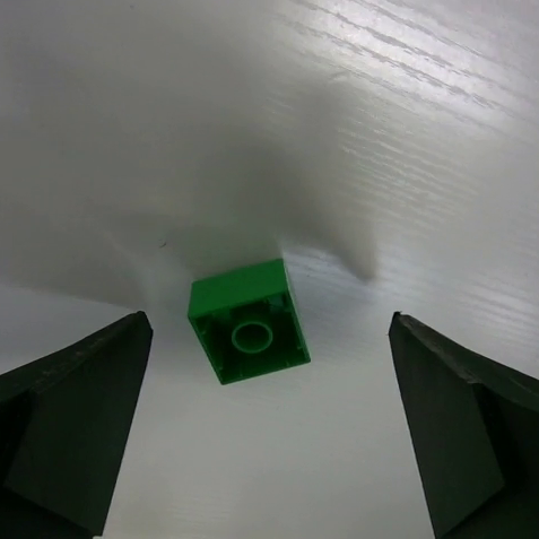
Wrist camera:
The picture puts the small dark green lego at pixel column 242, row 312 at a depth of 5.5 inches.
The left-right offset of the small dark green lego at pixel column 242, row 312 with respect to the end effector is 0.3 inches left.
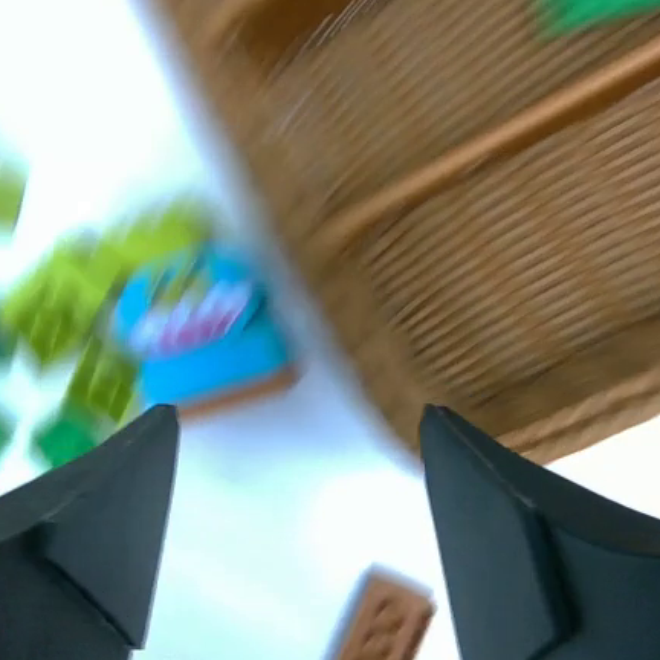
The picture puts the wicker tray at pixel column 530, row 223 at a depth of 9.7 inches.
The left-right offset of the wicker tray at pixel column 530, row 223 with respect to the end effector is 3.7 inches right.
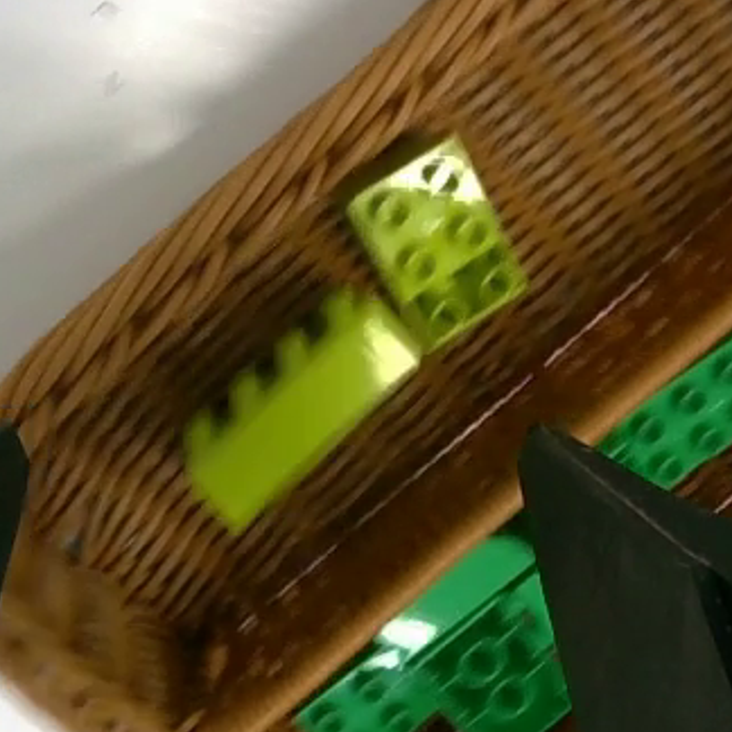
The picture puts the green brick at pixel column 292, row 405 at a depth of 8.5 inches.
